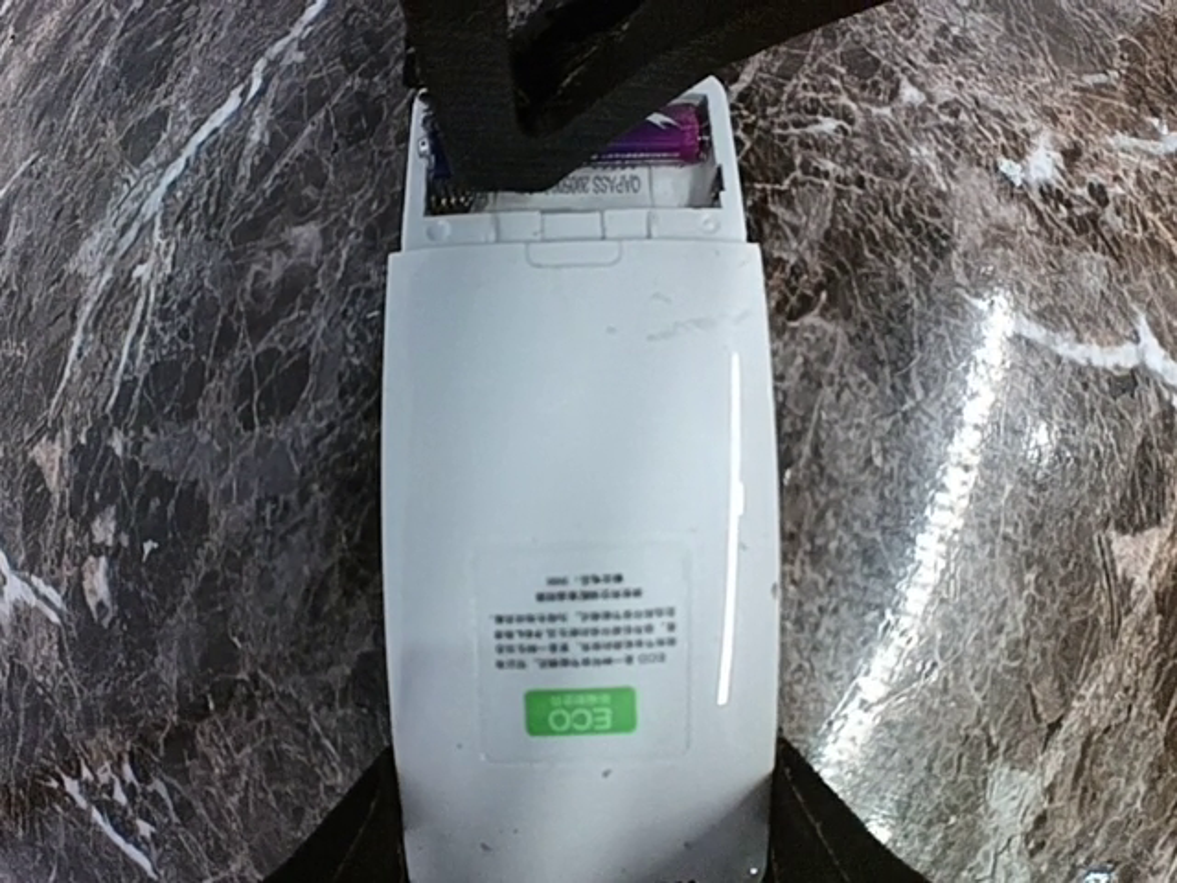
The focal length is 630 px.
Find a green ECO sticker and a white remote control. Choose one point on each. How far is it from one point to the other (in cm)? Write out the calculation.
Green ECO sticker: at (582, 710), depth ~ 7.9 cm
White remote control: at (574, 552), depth ~ 8.1 cm
Gap across the image ~ 2.1 cm
Depth gap = 8.1 - 7.9 = 0.2 cm
Straight-line distance = sqrt(gap across the image**2 + depth gap**2) = sqrt(2.1**2 + 0.2**2) = 2.1 cm
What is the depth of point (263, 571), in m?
0.110
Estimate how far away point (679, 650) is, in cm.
7.9
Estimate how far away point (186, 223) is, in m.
0.117
